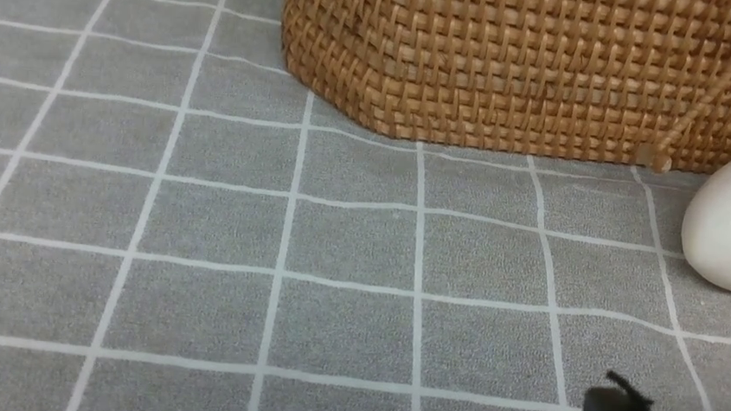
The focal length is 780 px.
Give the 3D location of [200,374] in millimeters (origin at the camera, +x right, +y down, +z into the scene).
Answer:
(-49, 50, 232)

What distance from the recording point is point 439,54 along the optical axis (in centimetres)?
30.4

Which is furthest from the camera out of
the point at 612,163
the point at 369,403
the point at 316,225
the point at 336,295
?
the point at 612,163

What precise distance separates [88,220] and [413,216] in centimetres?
11.5

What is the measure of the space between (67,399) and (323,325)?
0.256 ft

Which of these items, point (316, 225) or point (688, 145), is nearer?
point (316, 225)

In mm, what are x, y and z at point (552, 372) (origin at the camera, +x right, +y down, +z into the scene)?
(62, 55, 254)

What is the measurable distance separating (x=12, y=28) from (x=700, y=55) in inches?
11.05

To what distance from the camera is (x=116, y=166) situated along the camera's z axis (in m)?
0.289

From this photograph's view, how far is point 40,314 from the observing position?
0.782 feet

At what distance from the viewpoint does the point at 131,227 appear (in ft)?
0.883

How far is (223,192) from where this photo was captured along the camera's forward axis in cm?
28.9

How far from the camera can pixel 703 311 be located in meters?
0.287

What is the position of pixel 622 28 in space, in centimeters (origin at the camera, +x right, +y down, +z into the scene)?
(9.8, -6.7, 29.7)

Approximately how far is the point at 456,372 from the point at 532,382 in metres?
0.026

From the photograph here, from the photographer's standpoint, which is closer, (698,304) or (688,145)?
(698,304)

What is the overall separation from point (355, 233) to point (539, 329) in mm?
74

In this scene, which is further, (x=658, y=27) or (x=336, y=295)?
(x=658, y=27)

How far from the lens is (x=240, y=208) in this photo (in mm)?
285

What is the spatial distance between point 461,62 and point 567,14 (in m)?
0.043

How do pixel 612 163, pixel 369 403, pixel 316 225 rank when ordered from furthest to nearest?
1. pixel 612 163
2. pixel 316 225
3. pixel 369 403

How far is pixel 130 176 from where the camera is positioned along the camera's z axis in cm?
28.7

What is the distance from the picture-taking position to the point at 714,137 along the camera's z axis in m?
0.334
